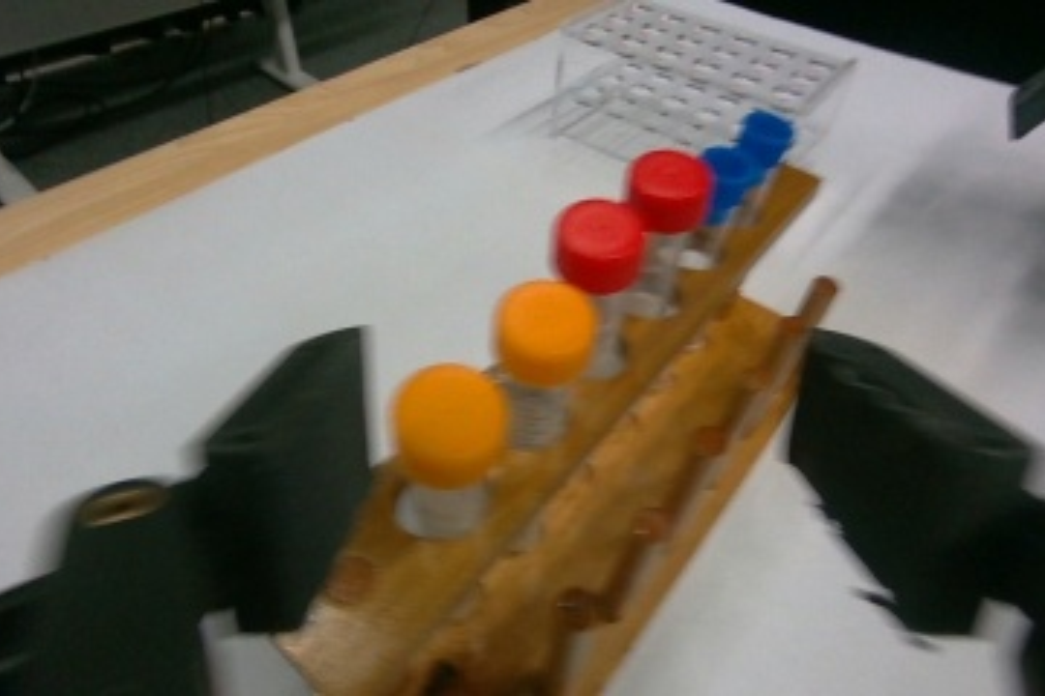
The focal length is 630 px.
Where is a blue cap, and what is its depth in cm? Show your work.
Position in the image: (767, 131)
Endpoints: (748, 116), (785, 153)
Size in the image = sqrt((785 - 748)**2 + (153 - 116)**2) = 52 px
Physical size ~ 1.7 cm
Depth = focal length * physical size / size in the image = 630 * 1.7 / 52 = 20.6 cm
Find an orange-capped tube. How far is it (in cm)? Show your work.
Position in the image: (547, 311)
Endpoints: (500, 365), (584, 365)
Size in the image = 584 - 500 = 84 px
Physical size ~ 1.7 cm
Depth = focal length * physical size / size in the image = 630 * 1.7 / 84 = 12.8 cm
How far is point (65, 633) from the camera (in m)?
0.047
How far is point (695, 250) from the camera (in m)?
0.194
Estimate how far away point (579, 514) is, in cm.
21.9
